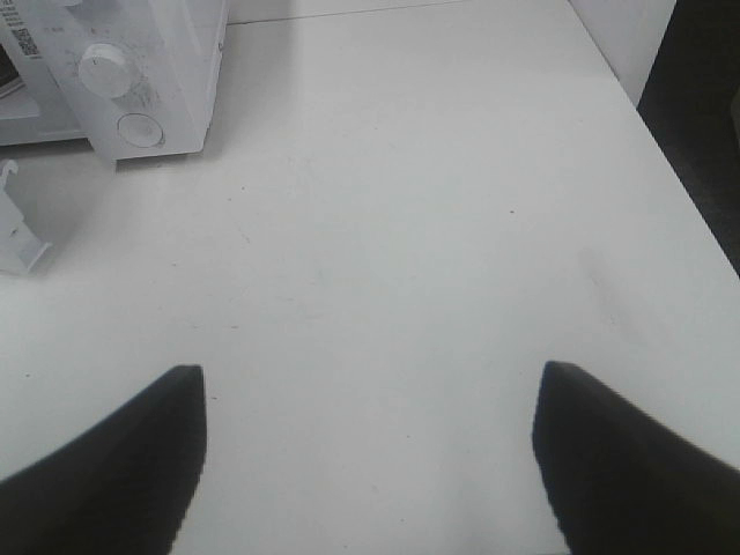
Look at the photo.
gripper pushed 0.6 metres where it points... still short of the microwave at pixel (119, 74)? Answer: Nope.
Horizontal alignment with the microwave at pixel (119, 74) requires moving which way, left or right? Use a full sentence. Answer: To bring the tool in line with the microwave at pixel (119, 74), nudge it left.
